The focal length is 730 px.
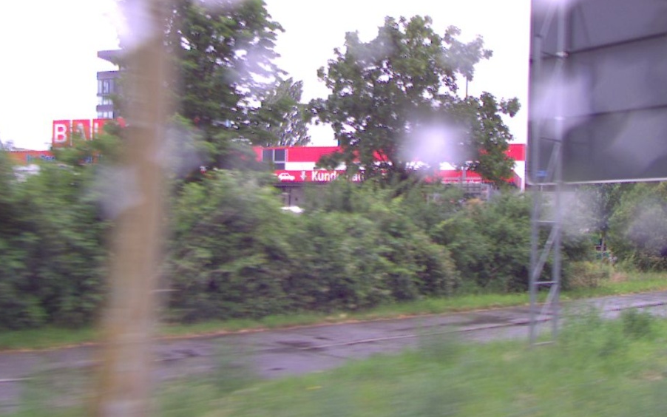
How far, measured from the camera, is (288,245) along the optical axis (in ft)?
41.9

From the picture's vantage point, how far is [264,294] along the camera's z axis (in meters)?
12.4

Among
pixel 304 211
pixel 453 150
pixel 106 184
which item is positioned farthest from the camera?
pixel 453 150

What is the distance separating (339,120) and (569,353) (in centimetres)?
1648

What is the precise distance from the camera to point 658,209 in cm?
2816

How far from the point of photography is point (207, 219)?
1241 cm

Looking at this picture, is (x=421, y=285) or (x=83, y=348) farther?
(x=421, y=285)

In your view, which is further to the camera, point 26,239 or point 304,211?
point 304,211

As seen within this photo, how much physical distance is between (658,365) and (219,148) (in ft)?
41.9

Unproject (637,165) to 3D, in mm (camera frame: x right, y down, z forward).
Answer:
(3512, -464, 8603)

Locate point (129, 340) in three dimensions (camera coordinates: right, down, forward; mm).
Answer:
(-2824, 1763, 10024)

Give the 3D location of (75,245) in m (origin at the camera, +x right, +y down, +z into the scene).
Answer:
(-3.66, 0.51, 10.29)

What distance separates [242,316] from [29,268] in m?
3.43

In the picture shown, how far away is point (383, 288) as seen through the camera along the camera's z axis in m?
13.9

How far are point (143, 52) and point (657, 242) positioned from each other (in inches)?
1110

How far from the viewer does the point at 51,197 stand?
1075 cm

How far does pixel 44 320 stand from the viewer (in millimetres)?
10069

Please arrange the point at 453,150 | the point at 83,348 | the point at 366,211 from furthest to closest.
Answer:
the point at 453,150 → the point at 366,211 → the point at 83,348

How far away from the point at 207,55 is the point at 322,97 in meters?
21.2

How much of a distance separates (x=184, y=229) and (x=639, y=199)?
75.1 ft

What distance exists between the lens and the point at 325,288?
13.2 m

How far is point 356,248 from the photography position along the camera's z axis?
1425 cm

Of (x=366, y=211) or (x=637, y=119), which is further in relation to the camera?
(x=366, y=211)
